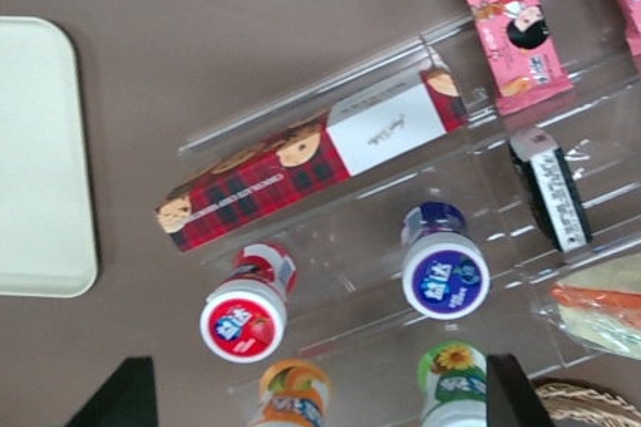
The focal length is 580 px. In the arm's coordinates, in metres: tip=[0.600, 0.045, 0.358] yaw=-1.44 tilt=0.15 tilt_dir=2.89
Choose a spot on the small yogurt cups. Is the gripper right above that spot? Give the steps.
Small yogurt cups: pixel (445, 275)
Where the gripper would land: (369, 145)
Offset right in the picture ≈ 0.049 m
Offset up in the picture ≈ -0.071 m
Picture right, in the arm's axes = (cos(yaw), sin(yaw)) = (cos(-1.44), sin(-1.44)) = (0.130, -0.991)
Picture up, in the arm's axes = (-sin(yaw), cos(yaw)) = (0.991, 0.130)
Move = offset right * picture right + offset up * picture up = 0.049 * (0.130, -0.991) + (-0.071) * (0.991, 0.130) = (-0.064, -0.058) m
Target = tip + move = (0.600, 0.045) + (-0.064, -0.058) = (0.536, -0.013) m
Length of the move = sqrt((-0.064)^2 + (-0.058)^2) = 0.086 m
Lined up (within 0.02 m)? 0.086 >= 0.02, so no
